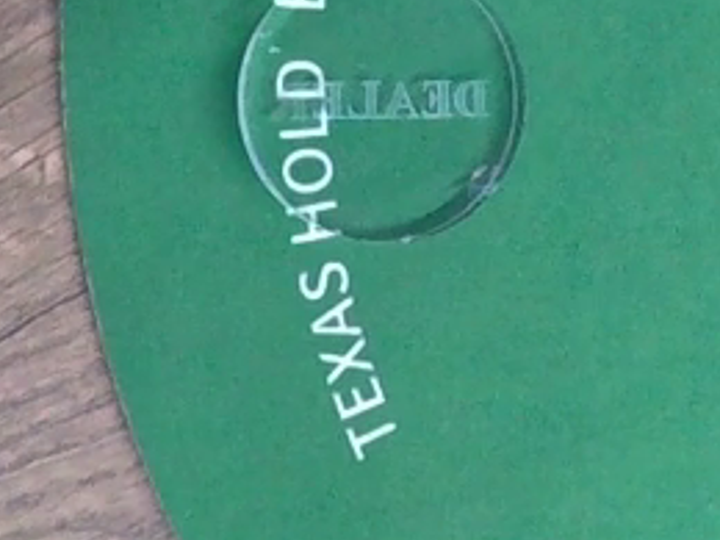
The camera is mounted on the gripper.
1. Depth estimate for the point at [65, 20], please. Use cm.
21.6
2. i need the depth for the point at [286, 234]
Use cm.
23.0
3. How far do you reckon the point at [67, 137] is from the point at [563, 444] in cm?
12.8
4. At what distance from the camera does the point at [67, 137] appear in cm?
21.8
